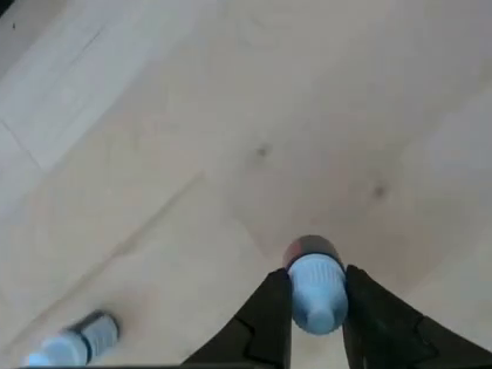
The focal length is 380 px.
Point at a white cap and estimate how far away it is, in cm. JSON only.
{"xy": [315, 271], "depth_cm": 9.5}
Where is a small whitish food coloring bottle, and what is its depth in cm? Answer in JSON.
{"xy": [89, 337], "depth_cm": 16.1}
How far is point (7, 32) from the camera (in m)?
0.169
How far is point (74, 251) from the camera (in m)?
0.176
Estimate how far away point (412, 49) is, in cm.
14.6
